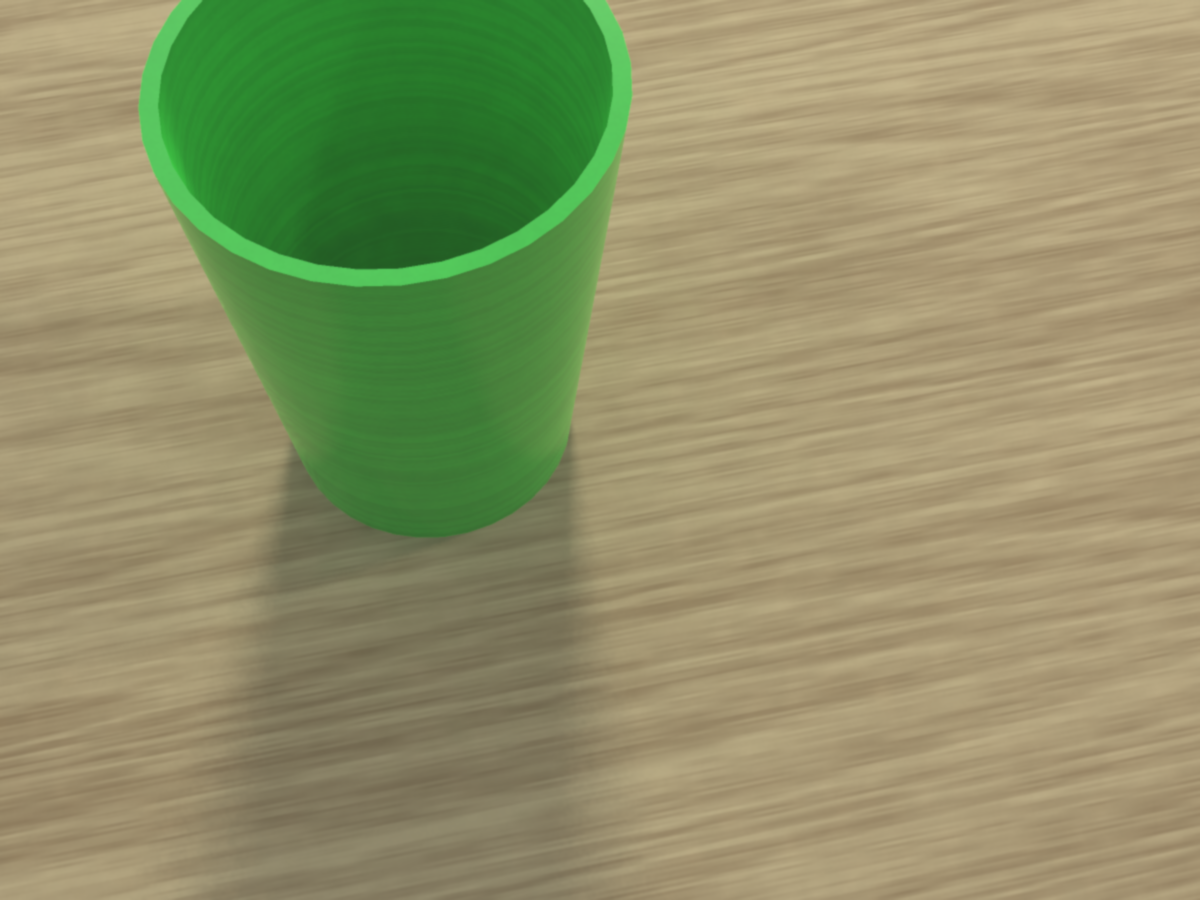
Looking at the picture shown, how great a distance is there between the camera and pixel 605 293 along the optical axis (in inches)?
16.64

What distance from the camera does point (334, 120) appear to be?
1.221 feet

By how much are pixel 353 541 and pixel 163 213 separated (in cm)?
8.9

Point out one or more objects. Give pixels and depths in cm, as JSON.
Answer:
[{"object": "cup", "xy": [400, 185], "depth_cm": 38.9}]

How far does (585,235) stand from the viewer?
324 mm

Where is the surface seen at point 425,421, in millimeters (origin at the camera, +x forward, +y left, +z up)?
(347, 29, 5)

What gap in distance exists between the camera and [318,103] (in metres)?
0.37

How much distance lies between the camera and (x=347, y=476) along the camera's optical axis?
37.5 cm

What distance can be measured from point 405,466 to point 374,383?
0.107ft

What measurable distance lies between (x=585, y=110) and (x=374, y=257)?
0.07 metres

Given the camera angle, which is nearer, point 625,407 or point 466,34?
point 466,34

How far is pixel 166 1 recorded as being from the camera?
464 millimetres

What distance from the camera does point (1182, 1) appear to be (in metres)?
0.46

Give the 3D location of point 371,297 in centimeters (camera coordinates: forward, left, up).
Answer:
(30.7, 3.4, 2.2)

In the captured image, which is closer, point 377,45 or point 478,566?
point 377,45

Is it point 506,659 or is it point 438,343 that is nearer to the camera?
point 438,343

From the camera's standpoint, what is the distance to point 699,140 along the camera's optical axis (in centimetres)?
44.3

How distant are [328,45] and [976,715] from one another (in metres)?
0.17
